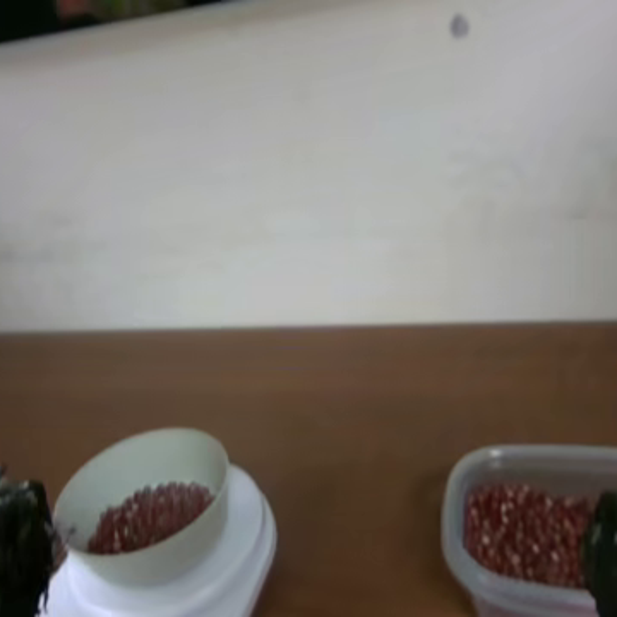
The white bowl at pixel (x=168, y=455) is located 14.7 inches from the end effector's fingertips.
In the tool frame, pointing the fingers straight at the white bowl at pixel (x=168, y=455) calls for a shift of 5.0 inches left and 8.5 inches down.
